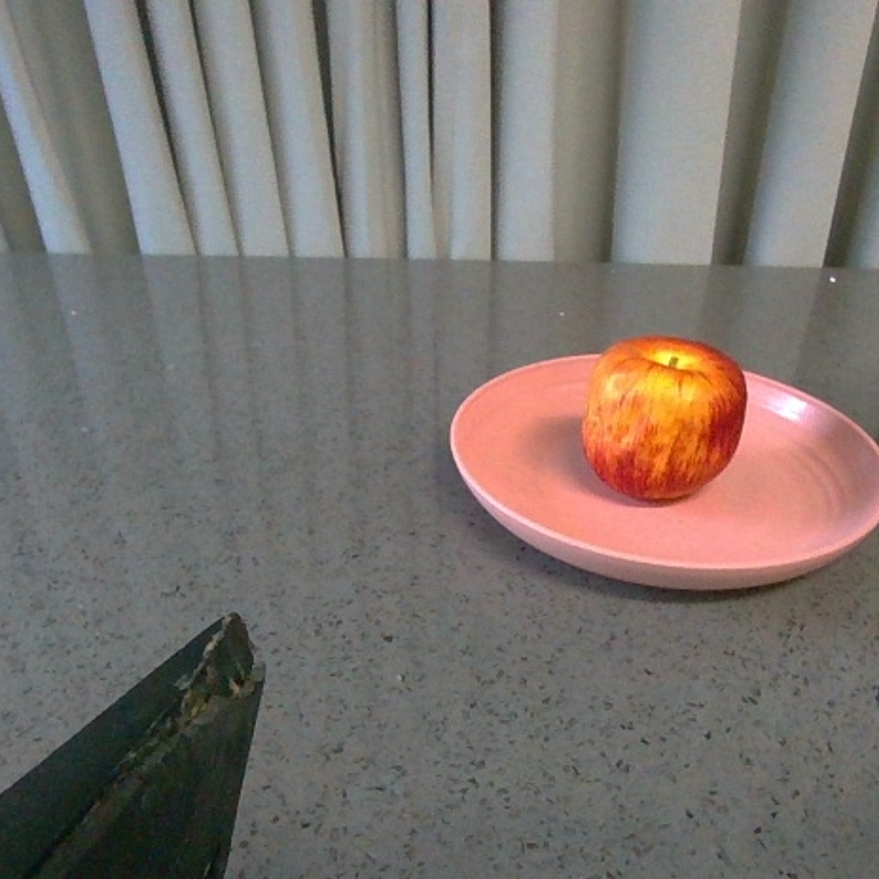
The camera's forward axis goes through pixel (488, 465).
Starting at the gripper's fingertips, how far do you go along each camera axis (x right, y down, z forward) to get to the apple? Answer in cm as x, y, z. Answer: [6.2, -3.9, 20.2]
